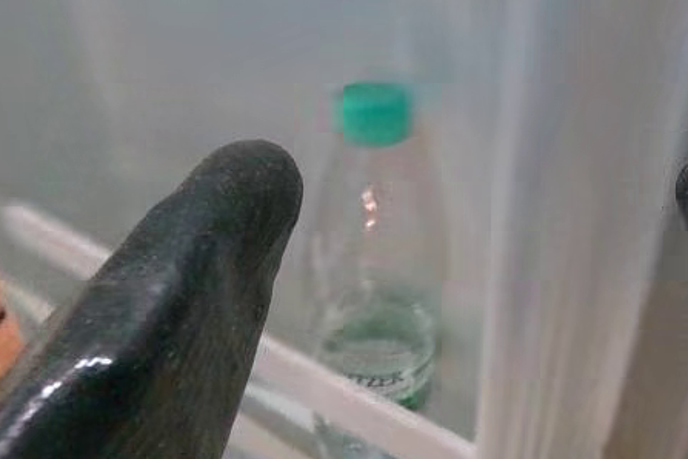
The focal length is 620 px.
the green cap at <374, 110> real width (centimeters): 3
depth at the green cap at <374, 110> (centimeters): 23
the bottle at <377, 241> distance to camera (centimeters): 26
